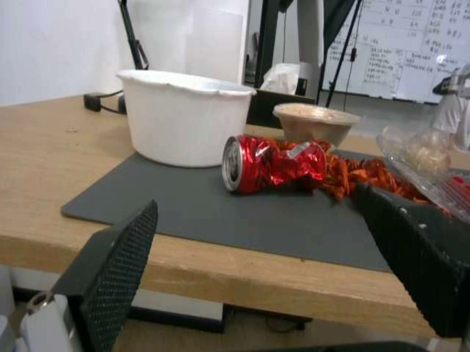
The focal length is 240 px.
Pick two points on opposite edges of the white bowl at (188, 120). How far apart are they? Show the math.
Actual size ≈ 17.5 cm
Endpoints: (127, 111), (244, 129)
Size in the image = √((244 − 127)² + (129 − 111)²) = 118 px
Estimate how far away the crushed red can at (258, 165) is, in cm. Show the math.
Actual size ≈ 13.3 cm
Endpoints: (222, 162), (325, 171)
Size in the image = √((325 − 222)² + (171 − 162)²) = 103 px
Depth = focal length × actual size ÷ size in the image = 240 × 13.3 ÷ 103 = 31.0 cm
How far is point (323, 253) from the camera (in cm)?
21.4
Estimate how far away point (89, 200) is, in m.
0.244
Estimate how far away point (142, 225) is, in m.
0.101
